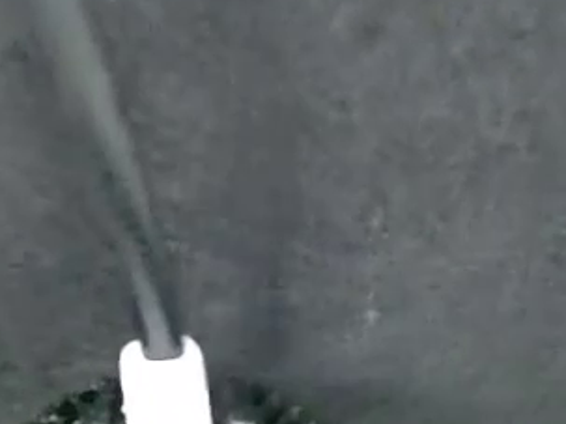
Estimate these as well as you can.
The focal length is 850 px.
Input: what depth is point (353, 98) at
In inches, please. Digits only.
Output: 4.4
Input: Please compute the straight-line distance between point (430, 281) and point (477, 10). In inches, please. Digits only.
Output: 1.5
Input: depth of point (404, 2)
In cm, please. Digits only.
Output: 10.8
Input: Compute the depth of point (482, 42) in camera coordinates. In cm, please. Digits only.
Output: 11.0
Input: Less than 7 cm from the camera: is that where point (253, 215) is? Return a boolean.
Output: false
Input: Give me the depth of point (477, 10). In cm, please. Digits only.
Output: 10.9
